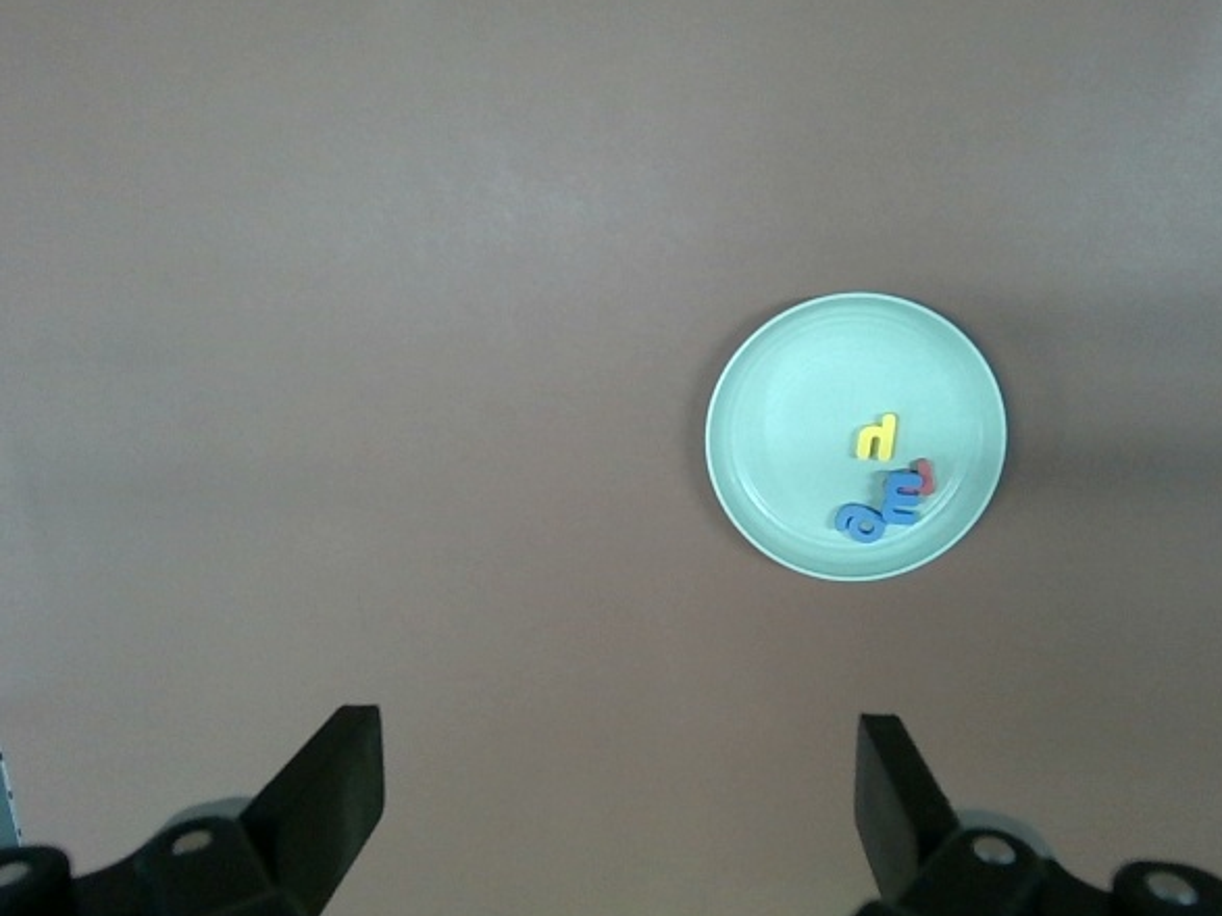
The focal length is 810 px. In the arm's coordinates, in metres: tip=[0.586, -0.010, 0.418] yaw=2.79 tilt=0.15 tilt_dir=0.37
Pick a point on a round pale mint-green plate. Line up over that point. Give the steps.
Round pale mint-green plate: pixel (773, 502)
Going straight down, the gripper lands at: (725, 425)
Error right in the picture ≈ 0.033 m
Error up in the picture ≈ -0.059 m
Picture right, in the arm's axes = (cos(yaw), sin(yaw)) = (cos(2.79), sin(2.79)) = (-0.939, 0.344)
Picture up, in the arm's axes = (-sin(yaw), cos(yaw)) = (-0.344, -0.939)
Move = error right × picture right + error up × picture up = 0.033 × (-0.939, 0.344) + (-0.059) × (-0.344, -0.939) = (-0.011, 0.067) m
Target = tip + move = (0.586, -0.010) + (-0.011, 0.067) = (0.575, 0.057) m
Distance to move = √((-0.011)² + 0.067²) = 0.068 m
Lined up before the move (within 0.02 m)? 0.068 ≥ 0.02, so no
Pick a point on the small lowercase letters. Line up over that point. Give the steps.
Small lowercase letters: pixel (896, 486)
Going straight down, the gripper lands at: (725, 425)
Error right in the picture ≈ 0.118 m
Error up in the picture ≈ -0.042 m
Picture right, in the arm's axes = (cos(yaw), sin(yaw)) = (cos(2.79), sin(2.79)) = (-0.939, 0.344)
Picture up, in the arm's axes = (-sin(yaw), cos(yaw)) = (-0.344, -0.939)
Move = error right × picture right + error up × picture up = 0.118 × (-0.939, 0.344) + (-0.042) × (-0.344, -0.939) = (-0.096, 0.080) m
Target = tip + move = (0.586, -0.010) + (-0.096, 0.080) = (0.490, 0.070) m
Distance to move = √((-0.096)² + 0.080²) = 0.125 m
Lined up before the move (within 0.02 m)? 0.125 ≥ 0.02, so no
